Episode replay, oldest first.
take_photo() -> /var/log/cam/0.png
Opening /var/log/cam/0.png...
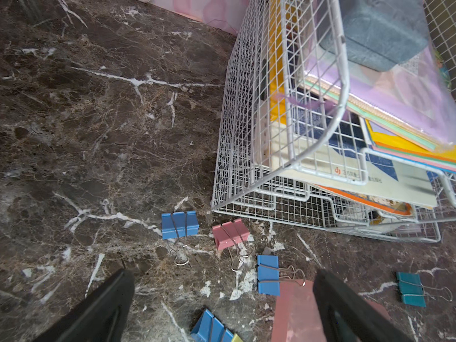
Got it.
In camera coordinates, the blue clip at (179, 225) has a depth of 26.6 centimeters.
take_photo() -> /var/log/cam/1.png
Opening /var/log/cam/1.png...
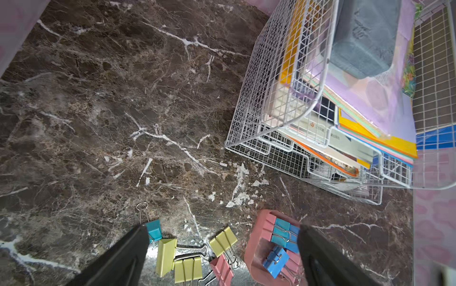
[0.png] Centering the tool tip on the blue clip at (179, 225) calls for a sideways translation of 6.1 centimeters to the left.
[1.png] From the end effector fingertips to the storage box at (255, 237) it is 28.7 centimeters.
